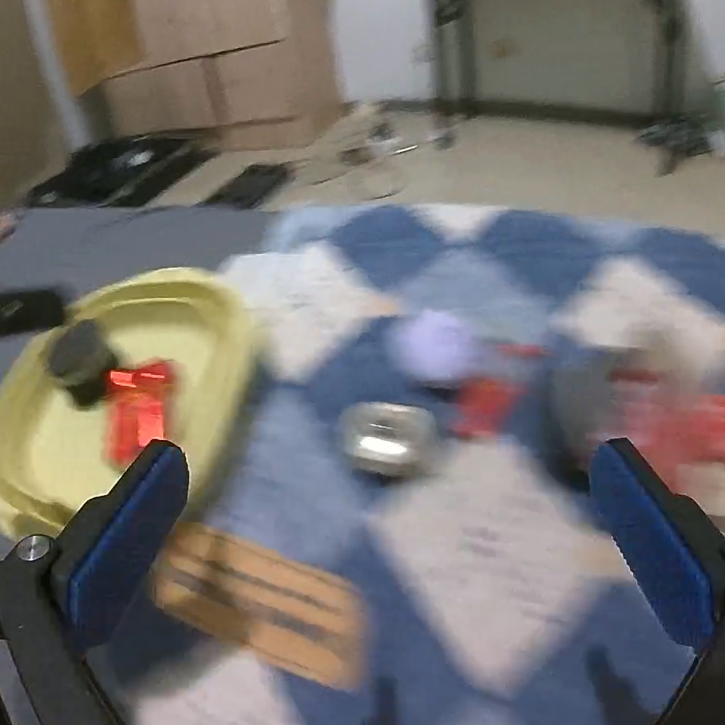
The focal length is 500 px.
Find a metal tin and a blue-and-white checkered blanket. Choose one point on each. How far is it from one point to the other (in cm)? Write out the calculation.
Metal tin: at (387, 434), depth ≈ 30.7 cm
Blue-and-white checkered blanket: at (541, 521), depth ≈ 26.7 cm
Difference in the image plane ≈ 10.4 cm
Depth difference = 30.7 - 26.7 = 4.0 cm
Distance = √(difference in the image plane² + depth difference²) = √(10.4² + 4.0²) = 11.1 cm
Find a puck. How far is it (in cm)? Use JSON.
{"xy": [82, 358], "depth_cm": 37.7}
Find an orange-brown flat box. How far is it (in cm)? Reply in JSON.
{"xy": [261, 595], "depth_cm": 25.9}
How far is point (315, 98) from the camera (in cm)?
197.1
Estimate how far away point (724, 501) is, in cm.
20.5
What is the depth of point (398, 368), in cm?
37.6
